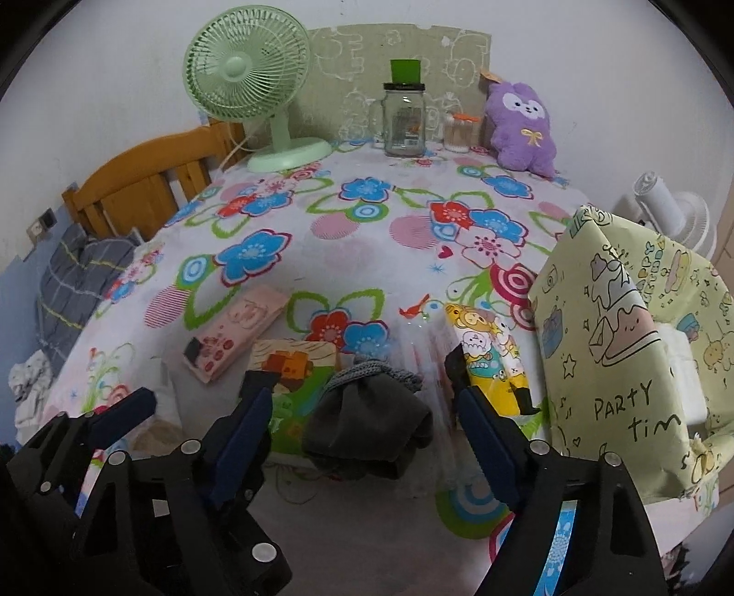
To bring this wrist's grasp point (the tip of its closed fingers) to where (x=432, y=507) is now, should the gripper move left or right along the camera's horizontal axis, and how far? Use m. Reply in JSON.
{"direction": "right", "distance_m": 0.035}

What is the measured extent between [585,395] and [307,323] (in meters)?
0.186

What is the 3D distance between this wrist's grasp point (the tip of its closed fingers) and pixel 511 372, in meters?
0.082

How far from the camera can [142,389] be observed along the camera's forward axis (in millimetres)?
129

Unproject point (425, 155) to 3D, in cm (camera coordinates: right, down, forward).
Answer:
(11.2, -29.2, 45.2)

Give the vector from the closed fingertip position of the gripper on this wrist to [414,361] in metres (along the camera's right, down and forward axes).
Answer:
(0.027, -0.010, 0.027)

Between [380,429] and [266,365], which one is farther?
[266,365]

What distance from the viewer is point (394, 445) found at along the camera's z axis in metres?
0.101

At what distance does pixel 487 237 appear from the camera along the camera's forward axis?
268 millimetres

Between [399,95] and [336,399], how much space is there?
0.465m

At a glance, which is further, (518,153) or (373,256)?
(518,153)

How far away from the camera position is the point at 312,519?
4.67 inches

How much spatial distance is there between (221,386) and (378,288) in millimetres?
141

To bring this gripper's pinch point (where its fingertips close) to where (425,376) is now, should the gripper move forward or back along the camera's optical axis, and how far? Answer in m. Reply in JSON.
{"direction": "forward", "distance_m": 0.021}

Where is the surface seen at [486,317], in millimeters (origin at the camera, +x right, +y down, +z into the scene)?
(75, 2, 163)

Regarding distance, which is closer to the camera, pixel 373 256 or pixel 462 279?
pixel 462 279

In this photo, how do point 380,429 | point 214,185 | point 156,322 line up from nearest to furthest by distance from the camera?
point 380,429 → point 156,322 → point 214,185

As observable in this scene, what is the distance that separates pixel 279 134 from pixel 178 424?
512 millimetres

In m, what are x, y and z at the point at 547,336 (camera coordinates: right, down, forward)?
(0.118, 0.014, 0.155)

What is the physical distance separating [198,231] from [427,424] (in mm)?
364

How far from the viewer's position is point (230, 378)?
0.178 meters

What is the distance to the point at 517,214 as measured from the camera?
11.91 inches

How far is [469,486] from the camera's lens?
0.125m

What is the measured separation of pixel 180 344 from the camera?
20.0 centimetres

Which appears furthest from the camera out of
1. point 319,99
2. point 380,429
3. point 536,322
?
point 319,99

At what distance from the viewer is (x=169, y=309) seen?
8.98 inches

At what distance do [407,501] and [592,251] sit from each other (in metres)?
0.160
